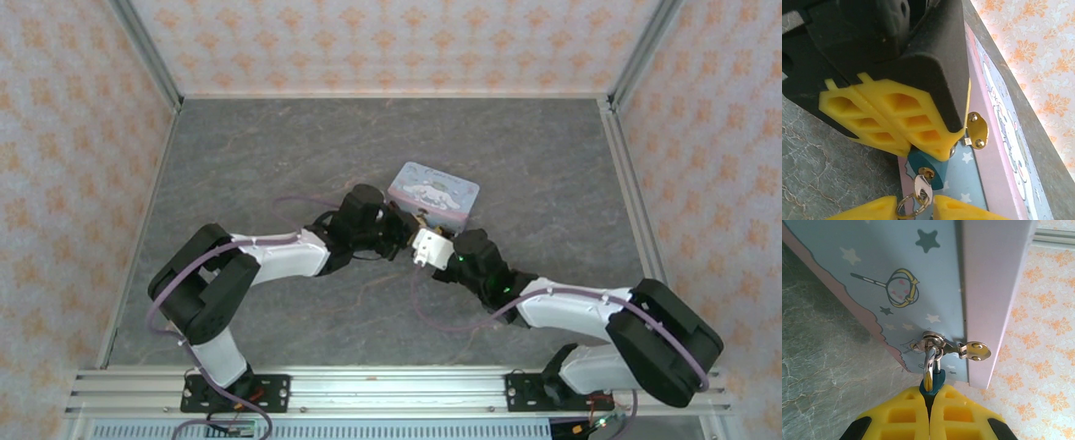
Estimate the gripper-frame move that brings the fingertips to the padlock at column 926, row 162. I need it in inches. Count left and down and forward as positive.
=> [-0.2, -0.6, 0.4]
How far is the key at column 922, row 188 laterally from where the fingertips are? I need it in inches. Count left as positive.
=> -0.1
